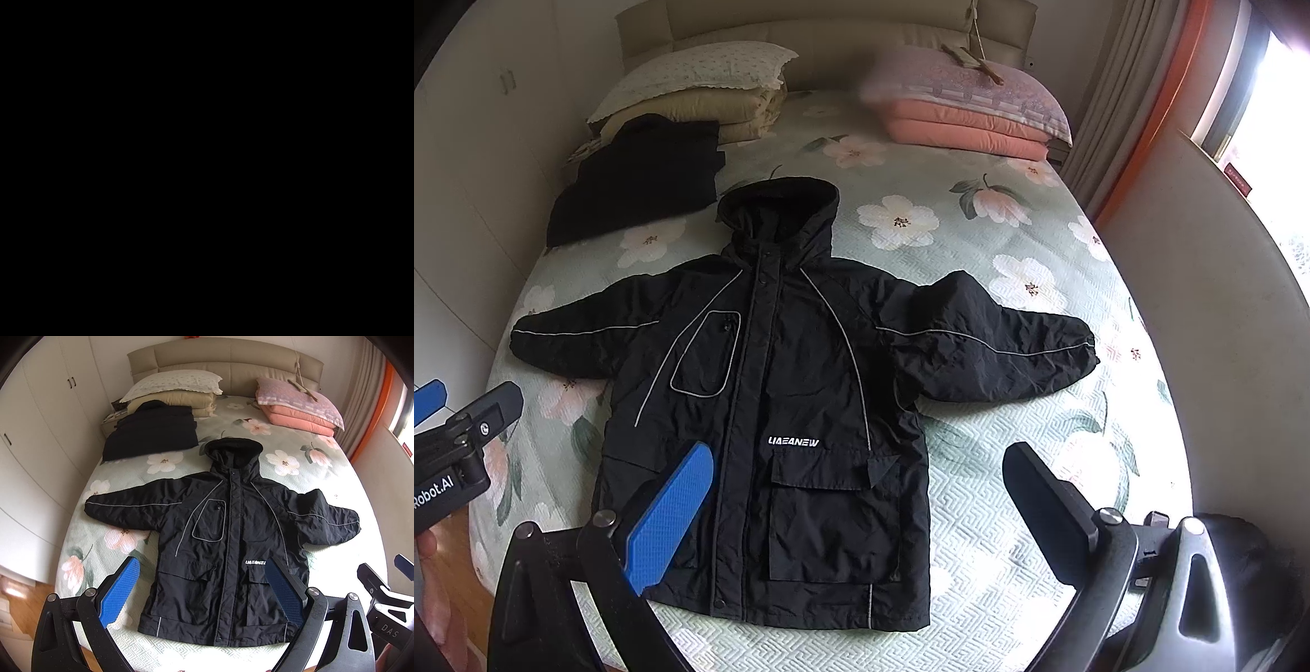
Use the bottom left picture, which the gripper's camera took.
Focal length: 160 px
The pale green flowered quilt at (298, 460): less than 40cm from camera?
No.
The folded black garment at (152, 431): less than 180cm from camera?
Yes.
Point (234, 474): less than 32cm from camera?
No.
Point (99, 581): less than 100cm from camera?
Yes.
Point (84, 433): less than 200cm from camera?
Yes.
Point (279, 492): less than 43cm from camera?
No.
